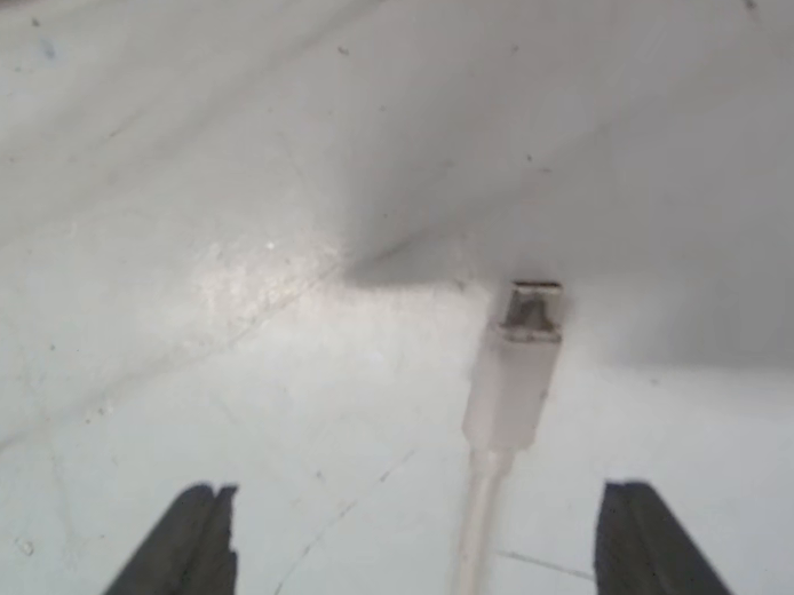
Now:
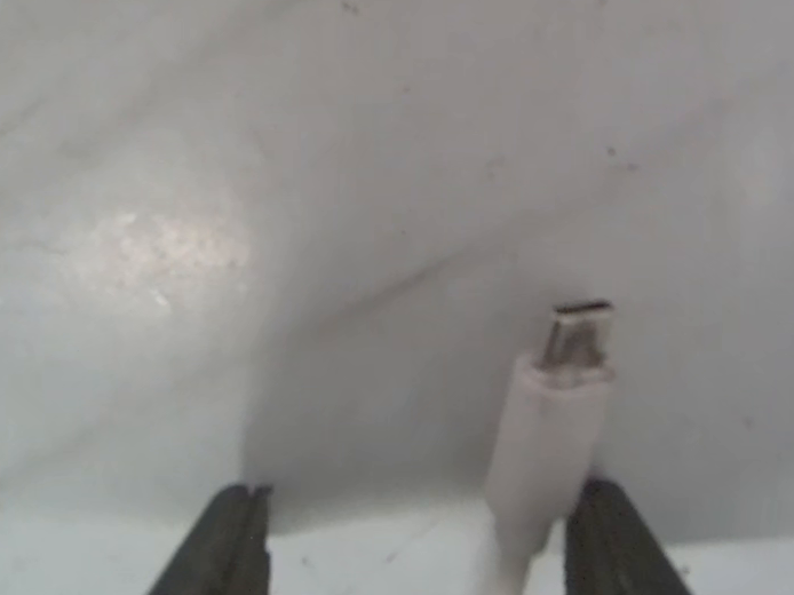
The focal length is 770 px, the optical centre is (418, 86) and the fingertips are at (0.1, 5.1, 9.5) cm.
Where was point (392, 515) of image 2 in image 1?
[384, 440]
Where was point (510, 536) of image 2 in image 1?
[481, 463]
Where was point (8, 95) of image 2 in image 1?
[122, 105]
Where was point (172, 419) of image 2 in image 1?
[225, 350]
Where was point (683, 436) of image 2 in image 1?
[611, 387]
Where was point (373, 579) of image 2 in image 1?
[371, 495]
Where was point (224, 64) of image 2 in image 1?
[260, 88]
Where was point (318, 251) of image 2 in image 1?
[325, 225]
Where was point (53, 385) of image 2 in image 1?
[143, 317]
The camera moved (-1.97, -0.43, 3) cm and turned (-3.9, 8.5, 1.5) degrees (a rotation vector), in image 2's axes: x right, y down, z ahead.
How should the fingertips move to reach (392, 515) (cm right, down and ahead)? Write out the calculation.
In image 1: (384, 440)
Lens distortion: small
Corrected for the turn = (384, 440) rotated by (3.9, -8.5, -1.5) degrees = (279, 386)
Shift in y = 386 - 515 = -129 px
Pixels from centre = 386 - 86 = 300 px
Depth = (focal length * move down - pixels from centre * move ahead) / shift = (770 * (-0.43) - 300 * 3) / (-129) = (-331.1 - 900) / (-129) = -1231.1 / (-129) = 9.5 cm
Right of the camera: about -0.3 cm
Down from the camera: about 5.0 cm
Offset = (right, down, depth) - fingertips = (-0.3, 5.0, 9.5) - (0.1, 5.1, 9.5) = (-0.4, -0.1, 0.0) cm
Between the fingers? yes
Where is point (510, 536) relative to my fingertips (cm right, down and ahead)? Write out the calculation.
In image 1: (481, 463)
Lens distortion: small
Corrected for the turn = (481, 463) rotated by (3.9, -8.5, -1.5) degrees = (375, 399)
Shift in y = 399 - 536 = -137 px
Pixels from centre = 399 - 86 = 313 px
Depth = (focal length * move down - pixels from centre * move ahead) / shift = (770 * (-0.43) - 313 * 3) / (-137) = (-331.1 - 939) / (-137) = -1270.1 / (-137) = 9.3 cm
Right of the camera: about 1.1 cm
Down from the camera: about 5.1 cm
Offset = (right, down, depth) - fingertips = (1.1, 5.1, 9.3) - (0.1, 5.1, 9.5) = (1.0, 0.0, -0.2) cm
Between the fingers? yes
